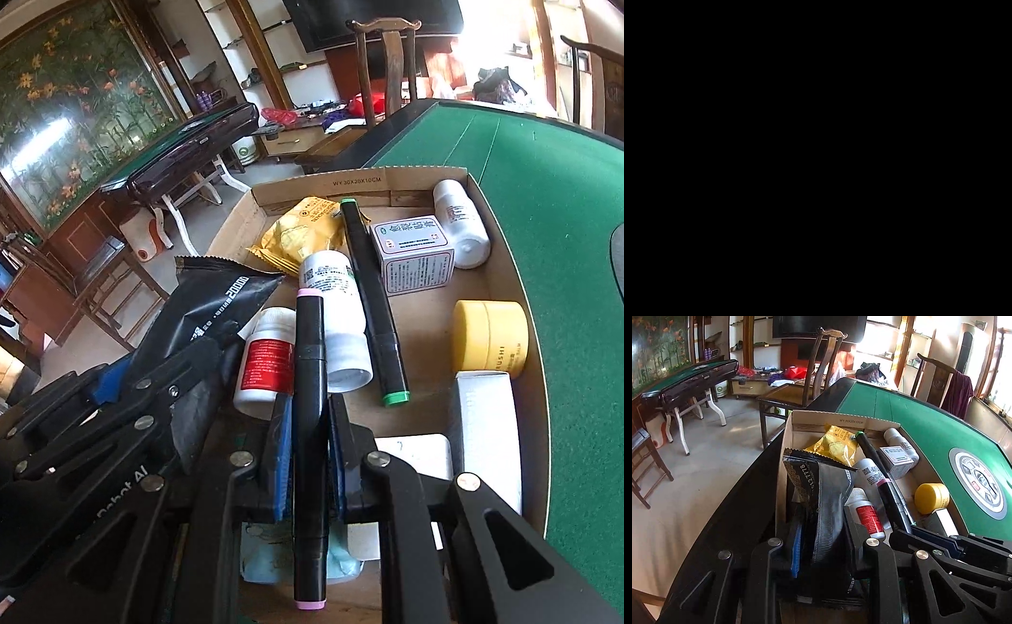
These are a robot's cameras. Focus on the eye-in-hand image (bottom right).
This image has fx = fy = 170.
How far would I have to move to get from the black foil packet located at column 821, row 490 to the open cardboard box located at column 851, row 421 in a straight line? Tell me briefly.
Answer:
About 19.5cm.
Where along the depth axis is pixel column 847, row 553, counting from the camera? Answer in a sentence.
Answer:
Pixel column 847, row 553 sits about 8.1cm away.
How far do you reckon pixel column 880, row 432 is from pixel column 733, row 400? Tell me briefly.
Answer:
About 262.7cm.
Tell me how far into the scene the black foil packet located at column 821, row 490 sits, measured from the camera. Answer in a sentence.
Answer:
The depth is 10.9cm.
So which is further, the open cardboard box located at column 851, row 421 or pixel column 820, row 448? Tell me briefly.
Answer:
The open cardboard box located at column 851, row 421.
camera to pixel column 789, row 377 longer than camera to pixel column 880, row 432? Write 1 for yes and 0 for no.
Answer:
1
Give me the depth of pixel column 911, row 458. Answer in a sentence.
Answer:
That's 22.7cm.
